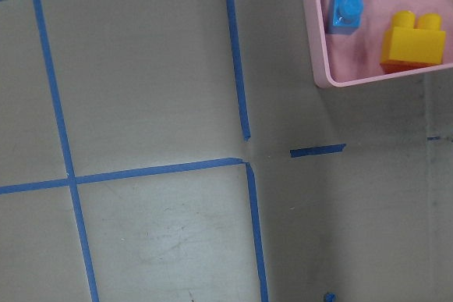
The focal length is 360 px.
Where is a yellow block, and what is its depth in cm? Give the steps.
Position in the image: (418, 47)
Edges: (385, 36), (444, 42)
Span in pixels = √((444 - 385)² + (42 - 36)²) = 59 px
Real span ≈ 6.9 cm
Distance from the camera = focal length × real span / span in pixels = 360 × 6.9 / 59 = 42.1 cm
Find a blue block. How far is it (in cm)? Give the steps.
Position in the image: (345, 12)
Edges: (329, 15), (360, 17)
Span in pixels = √((360 - 329)² + (17 - 15)²) = 31 px
Real span ≈ 3.5 cm
Distance from the camera = focal length × real span / span in pixels = 360 × 3.5 / 31 = 40.6 cm
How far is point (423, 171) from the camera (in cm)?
48.6
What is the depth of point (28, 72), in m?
0.463
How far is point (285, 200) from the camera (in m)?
0.492
